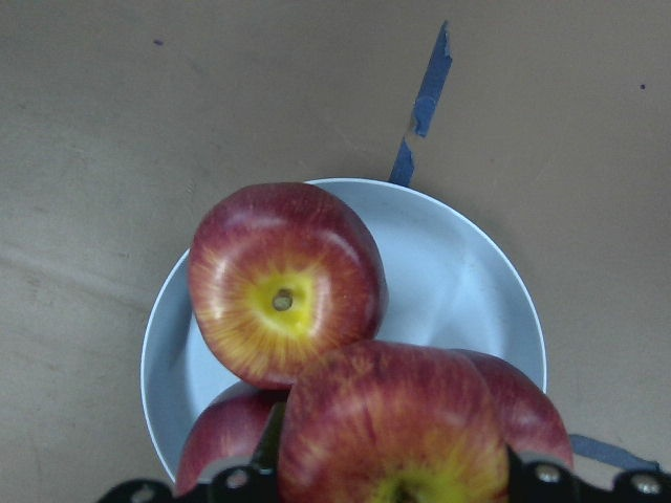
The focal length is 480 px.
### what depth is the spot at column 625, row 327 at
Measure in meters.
0.238 meters

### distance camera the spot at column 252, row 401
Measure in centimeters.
19.1 centimeters

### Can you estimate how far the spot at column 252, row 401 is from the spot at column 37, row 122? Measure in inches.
6.6 inches

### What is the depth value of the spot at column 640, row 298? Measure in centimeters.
23.7 centimeters

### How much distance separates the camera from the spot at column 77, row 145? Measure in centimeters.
23.2 centimeters

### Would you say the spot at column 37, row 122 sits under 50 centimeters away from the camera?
Yes

